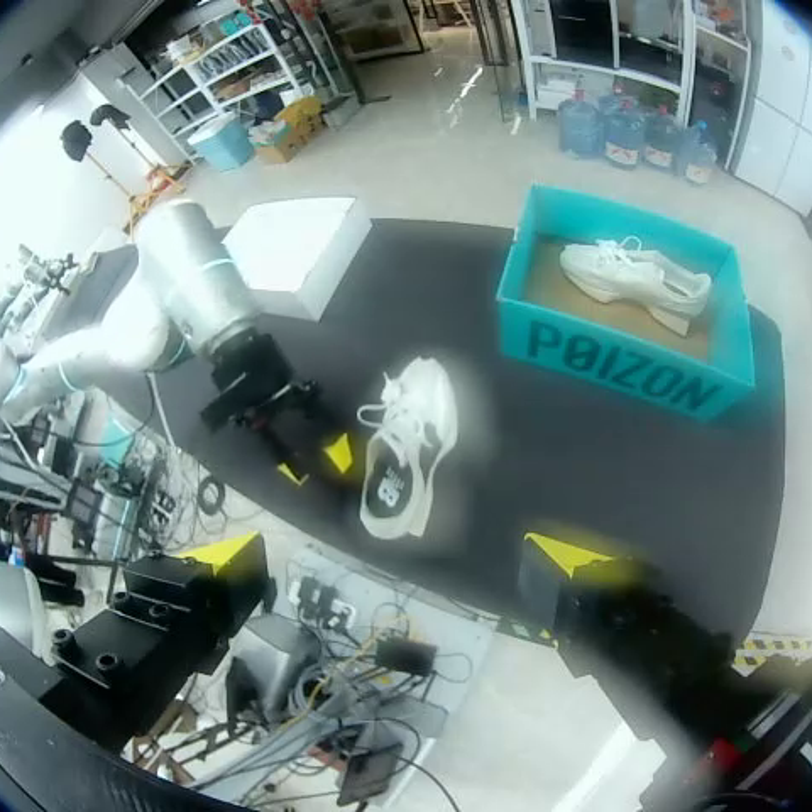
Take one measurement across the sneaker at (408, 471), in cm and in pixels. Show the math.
Actual span ~ 25.6 cm
Endpoints: (405, 370), (411, 534)
Span in the image = sqrt((411 - 405)**2 + (534 - 370)**2) = 164 px
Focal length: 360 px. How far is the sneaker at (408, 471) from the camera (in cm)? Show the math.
Distance = focal length * actual span / span in the image = 360 * 25.6 / 164 = 56.2 cm
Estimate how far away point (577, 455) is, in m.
0.500
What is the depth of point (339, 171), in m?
2.201
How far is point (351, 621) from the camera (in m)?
1.097
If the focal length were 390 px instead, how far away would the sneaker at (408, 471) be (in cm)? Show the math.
Distance = focal length * actual span / span in the image = 390 * 25.6 / 164 = 60.9 cm
